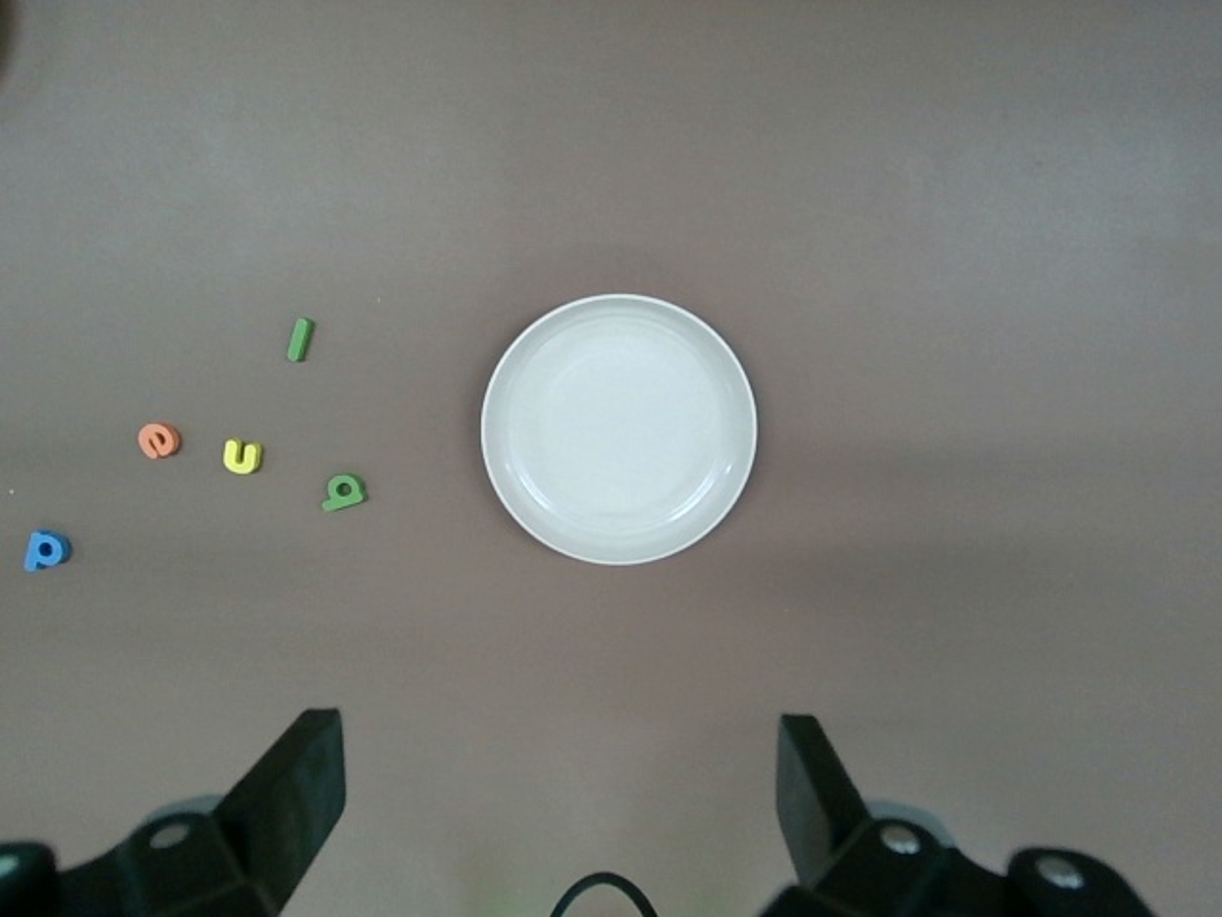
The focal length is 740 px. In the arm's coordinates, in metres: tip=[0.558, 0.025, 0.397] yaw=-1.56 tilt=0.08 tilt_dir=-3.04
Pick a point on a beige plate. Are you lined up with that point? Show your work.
Beige plate: pixel (619, 428)
Going straight down, the gripper lands at: (591, 436)
Offset right in the picture ≈ 0.020 m
Offset up in the picture ≈ 0.006 m
Picture right, in the arm's axes = (cos(yaw), sin(yaw)) = (cos(-1.56), sin(-1.56)) = (0.011, -1.000)
Picture up, in the arm's axes = (-sin(yaw), cos(yaw)) = (1.000, 0.011)
Move = offset right × picture right + offset up × picture up = 0.020 × (0.011, -1.000) + 0.006 × (1.000, 0.011) = (0.006, -0.020) m
New position = tip + move = (0.558, 0.025) + (0.006, -0.020) = (0.564, 0.005) m
Length of the move = √(0.006² + (-0.020)²) = 0.021 m
Lined up (within 0.02 m)? 0.021 ≥ 0.02, so no
